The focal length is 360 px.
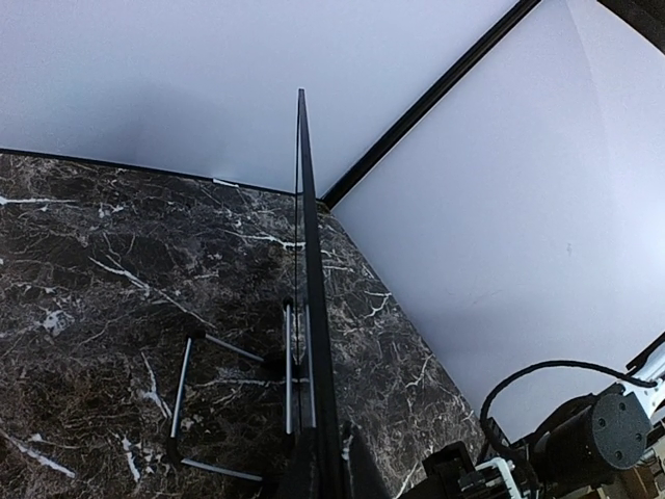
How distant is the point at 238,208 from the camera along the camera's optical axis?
2.030ft

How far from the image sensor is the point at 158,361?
0.32 meters

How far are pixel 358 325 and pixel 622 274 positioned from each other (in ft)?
1.99

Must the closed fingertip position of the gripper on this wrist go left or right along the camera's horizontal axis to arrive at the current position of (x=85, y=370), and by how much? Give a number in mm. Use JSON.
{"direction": "left", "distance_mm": 214}

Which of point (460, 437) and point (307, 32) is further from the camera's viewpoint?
point (460, 437)

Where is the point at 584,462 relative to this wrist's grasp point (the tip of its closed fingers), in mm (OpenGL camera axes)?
(170, -85, -69)

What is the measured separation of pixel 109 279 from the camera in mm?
339

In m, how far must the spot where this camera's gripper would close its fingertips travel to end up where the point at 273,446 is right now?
0.30

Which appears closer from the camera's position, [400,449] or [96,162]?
[96,162]

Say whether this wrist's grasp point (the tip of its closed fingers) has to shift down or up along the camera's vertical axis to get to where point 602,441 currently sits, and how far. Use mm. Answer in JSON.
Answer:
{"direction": "down", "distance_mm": 69}

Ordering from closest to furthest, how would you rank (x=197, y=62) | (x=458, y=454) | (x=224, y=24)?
1. (x=458, y=454)
2. (x=224, y=24)
3. (x=197, y=62)

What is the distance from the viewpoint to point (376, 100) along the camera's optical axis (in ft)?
2.47

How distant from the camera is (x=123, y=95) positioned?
407 mm

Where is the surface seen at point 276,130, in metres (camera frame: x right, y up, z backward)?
(-0.090, 0.233, -0.662)

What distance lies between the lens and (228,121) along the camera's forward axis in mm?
569

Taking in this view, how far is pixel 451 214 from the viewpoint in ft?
2.71

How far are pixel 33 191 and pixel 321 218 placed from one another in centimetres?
62.6

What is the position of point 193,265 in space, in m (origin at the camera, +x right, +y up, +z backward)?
(-0.170, -0.019, -0.448)

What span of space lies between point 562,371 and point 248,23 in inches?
36.74

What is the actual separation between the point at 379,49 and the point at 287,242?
42.1 centimetres

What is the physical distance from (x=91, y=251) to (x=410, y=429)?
52.6 centimetres

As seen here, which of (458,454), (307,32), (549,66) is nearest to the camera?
(458,454)

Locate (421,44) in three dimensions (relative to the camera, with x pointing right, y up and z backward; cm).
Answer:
(21.2, 44.6, -66.2)

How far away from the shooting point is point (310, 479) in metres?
0.07

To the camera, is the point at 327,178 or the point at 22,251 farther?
the point at 327,178

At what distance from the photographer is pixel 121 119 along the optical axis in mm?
435

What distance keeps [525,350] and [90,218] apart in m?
0.88
